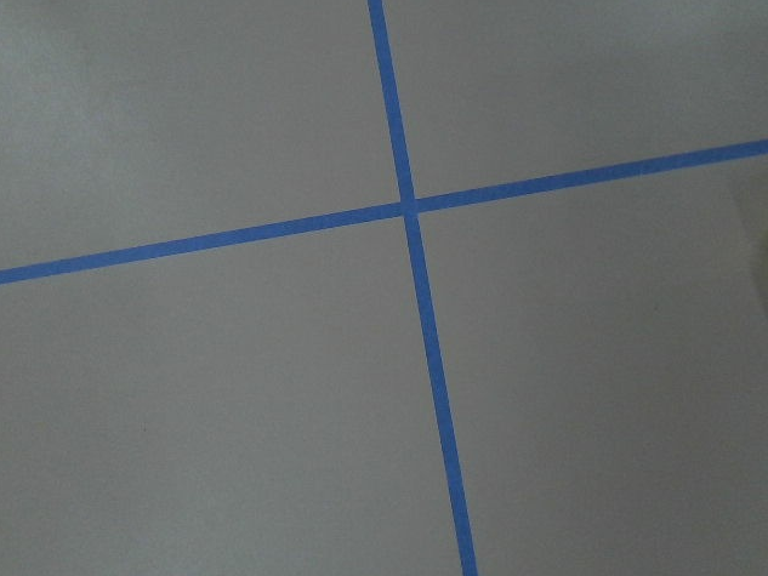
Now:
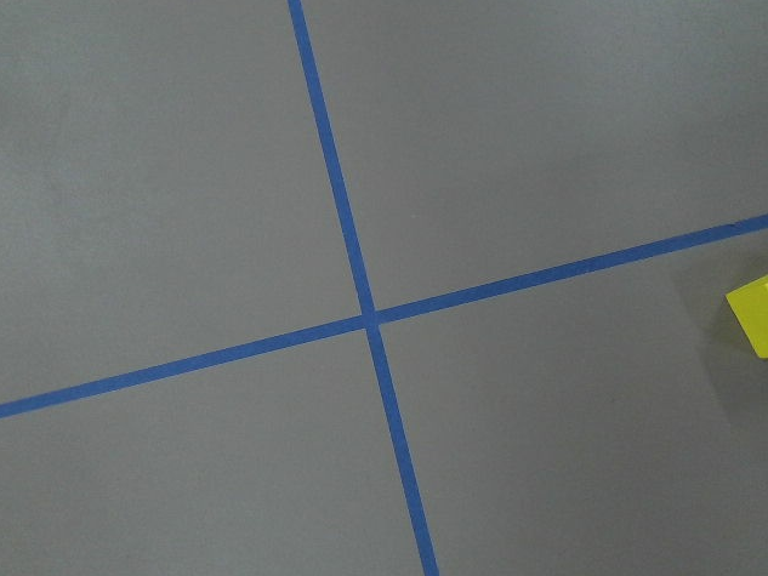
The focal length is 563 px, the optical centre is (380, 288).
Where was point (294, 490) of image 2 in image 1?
[318, 374]
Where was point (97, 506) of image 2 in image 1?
[117, 376]
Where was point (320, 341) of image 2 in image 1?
[356, 226]
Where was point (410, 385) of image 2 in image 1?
[445, 277]
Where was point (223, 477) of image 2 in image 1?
[247, 356]
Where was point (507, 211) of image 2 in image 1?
[563, 104]
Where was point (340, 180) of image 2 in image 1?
[388, 57]
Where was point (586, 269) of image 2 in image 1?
[640, 171]
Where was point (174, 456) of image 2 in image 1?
[197, 331]
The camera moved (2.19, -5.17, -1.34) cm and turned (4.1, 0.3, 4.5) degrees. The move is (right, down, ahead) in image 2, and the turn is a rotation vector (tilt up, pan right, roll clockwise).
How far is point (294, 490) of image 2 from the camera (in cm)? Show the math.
Same point in image 1: (318, 374)
Lens distortion: small
Corrected for the turn = (318, 374) rotated by (-4.1, -0.3, -4.5) degrees = (323, 421)
Shift in y = 421 − 490 = -69 px
Pixels from centre = 421 − 288 = 133 px
Depth = (focal length × move down − pixels from centre × move ahead) / shift = (563 × (-5.17) − 133 × (-1.34)) / (-69) = (-2910.71 − (-178.22)) / (-69) = -2732.49 / (-69) = 39.6 cm
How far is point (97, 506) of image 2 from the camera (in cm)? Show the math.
Same point in image 1: (117, 376)
Lens distortion: small
Corrected for the turn = (117, 376) rotated by (-4.1, -0.3, -4.5) degrees = (119, 439)
Shift in y = 439 − 506 = -67 px
Pixels from centre = 439 − 288 = 151 px
Depth = (focal length × move down − pixels from centre × move ahead) / shift = (563 × (-5.17) − 151 × (-1.34)) / (-67) = (-2910.71 − (-202.34)) / (-67) = -2708.37 / (-67) = 40.4 cm
